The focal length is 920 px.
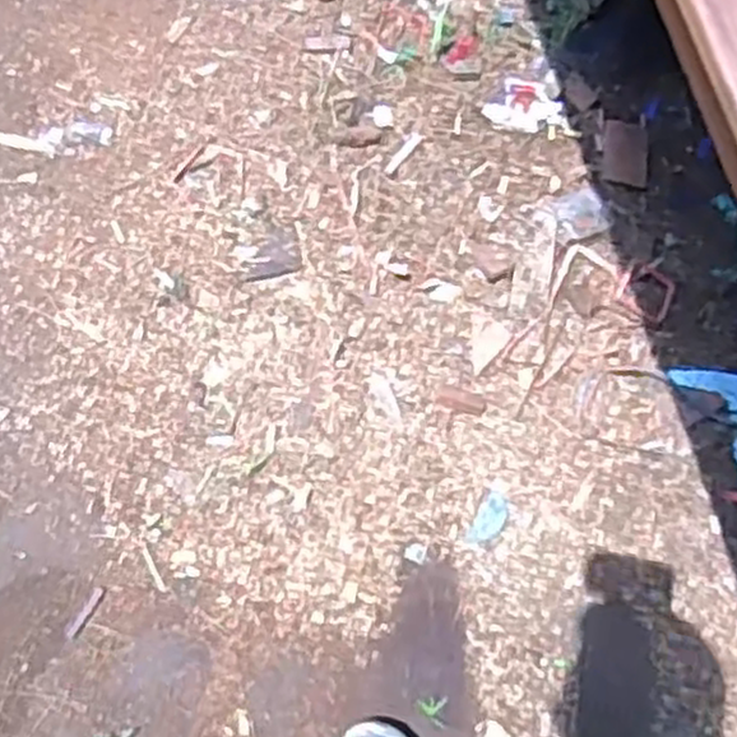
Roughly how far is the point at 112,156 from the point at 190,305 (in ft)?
0.741

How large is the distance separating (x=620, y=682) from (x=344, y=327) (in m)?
0.518

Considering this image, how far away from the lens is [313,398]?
3.651 ft

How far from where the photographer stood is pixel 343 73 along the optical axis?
118.4 cm

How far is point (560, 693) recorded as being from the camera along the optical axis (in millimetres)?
1094

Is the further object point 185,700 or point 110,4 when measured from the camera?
point 110,4

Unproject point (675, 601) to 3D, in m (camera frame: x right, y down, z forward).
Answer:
(0.356, 0.268, 1.113)

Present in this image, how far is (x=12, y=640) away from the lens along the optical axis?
1.041 metres

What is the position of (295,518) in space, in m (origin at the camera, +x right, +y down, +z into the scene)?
(-0.088, 0.176, 1.101)

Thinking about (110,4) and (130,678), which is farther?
(110,4)

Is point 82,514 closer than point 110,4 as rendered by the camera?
Yes

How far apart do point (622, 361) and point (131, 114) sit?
704 mm

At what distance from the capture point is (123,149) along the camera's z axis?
1163 mm

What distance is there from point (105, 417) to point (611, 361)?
0.622 meters

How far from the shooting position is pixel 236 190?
1166 mm

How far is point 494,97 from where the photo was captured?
3.925 feet

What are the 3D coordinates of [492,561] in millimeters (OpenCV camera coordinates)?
(146, 226, 1113)

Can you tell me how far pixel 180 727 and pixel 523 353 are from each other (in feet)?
1.911

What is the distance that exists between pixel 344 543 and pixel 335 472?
0.084 meters

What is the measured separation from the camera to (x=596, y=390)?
1124mm

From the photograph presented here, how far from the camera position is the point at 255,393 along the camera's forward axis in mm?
1128
